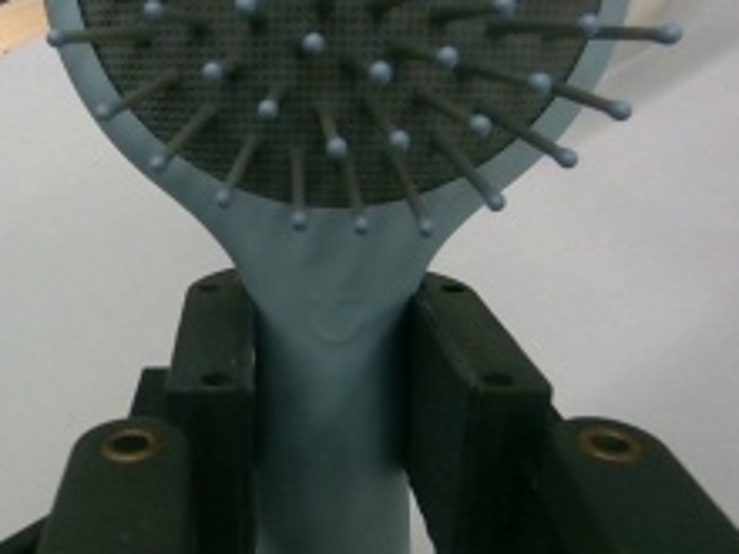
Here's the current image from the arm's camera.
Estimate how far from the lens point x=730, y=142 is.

285 millimetres

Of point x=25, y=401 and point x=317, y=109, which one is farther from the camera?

Point x=25, y=401

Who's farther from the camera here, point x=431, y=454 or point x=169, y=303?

Point x=169, y=303

